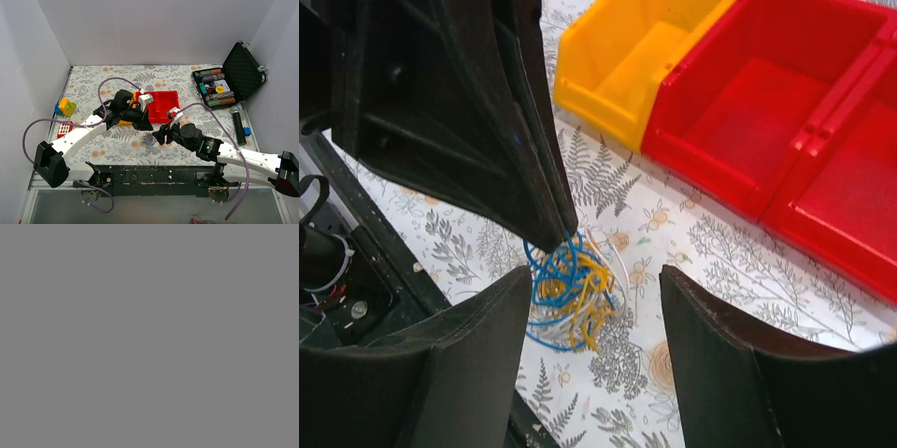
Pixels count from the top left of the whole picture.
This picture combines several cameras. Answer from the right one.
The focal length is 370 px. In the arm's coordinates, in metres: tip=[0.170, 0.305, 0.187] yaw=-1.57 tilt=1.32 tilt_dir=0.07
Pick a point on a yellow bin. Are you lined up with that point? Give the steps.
Yellow bin: at (626, 65)
Going straight down, the gripper lands at: (653, 337)
Gap right in the image: about -0.010 m
Gap up in the image: about 0.295 m
Image right, in the arm's axes = (cos(yaw), sin(yaw)) = (cos(-1.57), sin(-1.57)) = (0.001, -1.000)
Image up, in the arm's axes = (-sin(yaw), cos(yaw)) = (1.000, 0.001)
Move = gap right * image right + gap up * image up = -0.010 * (0.001, -1.000) + 0.295 * (1.000, 0.001) = (0.295, 0.010) m
Goal = tip + move = (0.170, 0.305) + (0.295, 0.010) = (0.465, 0.315) m
Length of the move = sqrt(0.295^2 + 0.010^2) = 0.295 m
Lined up (within 0.02 m)? 0.295 >= 0.02, so no
